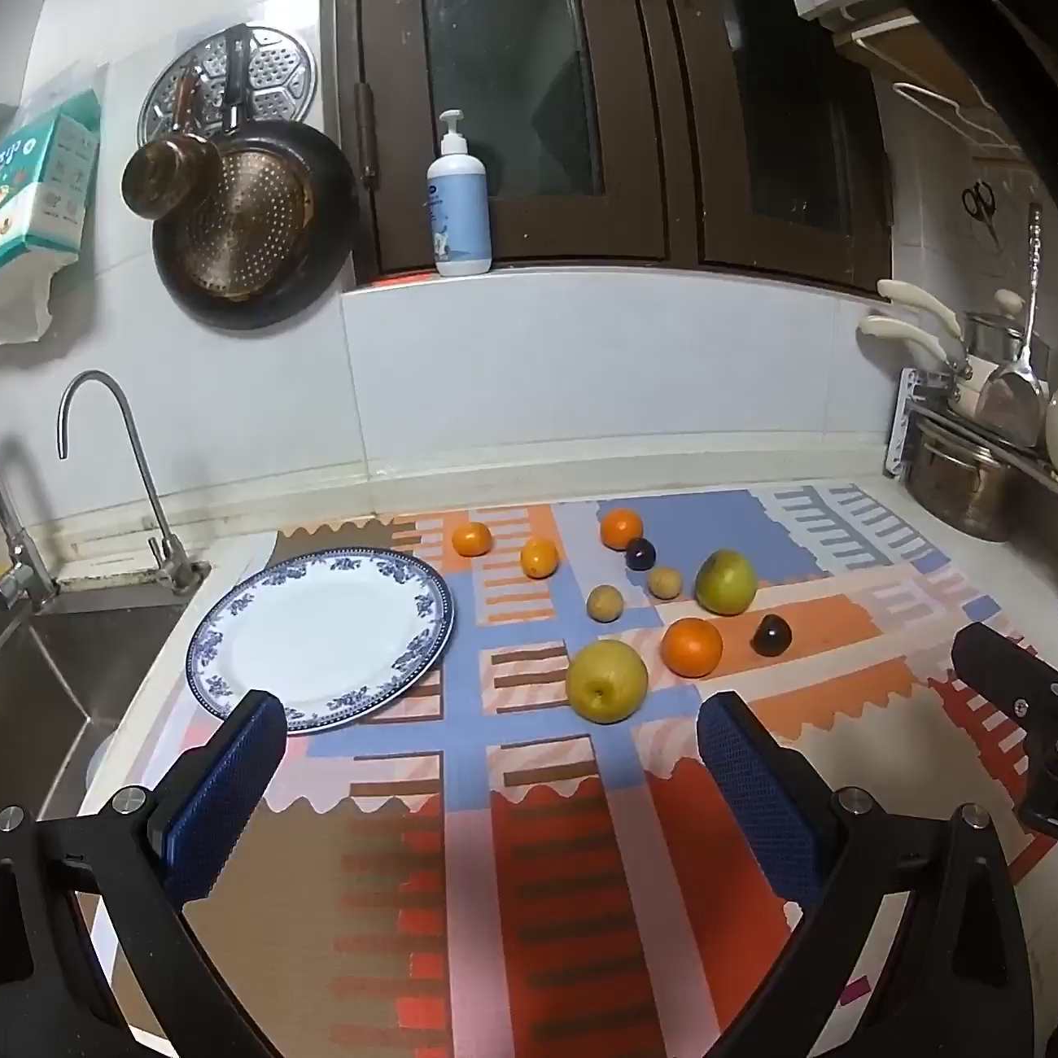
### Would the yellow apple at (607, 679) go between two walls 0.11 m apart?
Yes

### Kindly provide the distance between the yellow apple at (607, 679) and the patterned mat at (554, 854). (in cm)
10.0 cm

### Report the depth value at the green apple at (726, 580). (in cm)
33.5 cm

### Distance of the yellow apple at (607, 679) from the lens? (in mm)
265 mm

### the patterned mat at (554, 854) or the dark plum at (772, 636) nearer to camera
The patterned mat

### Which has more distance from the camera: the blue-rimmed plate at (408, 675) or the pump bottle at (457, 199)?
The pump bottle

